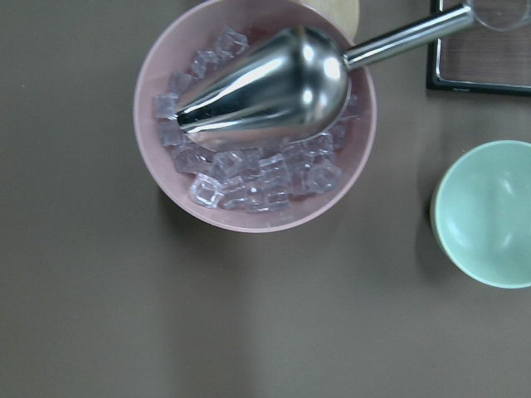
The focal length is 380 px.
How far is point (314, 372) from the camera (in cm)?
39.9
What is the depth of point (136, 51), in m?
0.413
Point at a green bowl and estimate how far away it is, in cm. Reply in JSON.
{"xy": [482, 198], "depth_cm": 39.2}
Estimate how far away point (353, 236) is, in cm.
40.4
